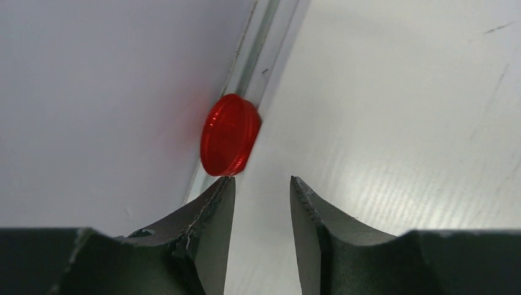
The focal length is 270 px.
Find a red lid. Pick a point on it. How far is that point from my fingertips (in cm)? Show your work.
Where the fingertips would meet: at (261, 183), depth ≈ 14.9 cm
Red lid: at (232, 124), depth ≈ 20.1 cm
Ahead = object depth - fingertip depth = 20.1 - 14.9 = 5.2 cm
Right of the fingertips ≈ -2.2 cm
Down from the fingertips ≈ -3.8 cm
Total distance = √(ahead² + right² + down²) = √(5.2² + (-2.2)² + (-3.8)²) = 6.8 cm
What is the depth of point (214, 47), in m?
0.201
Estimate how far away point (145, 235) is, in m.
0.068
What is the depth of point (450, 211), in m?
0.158
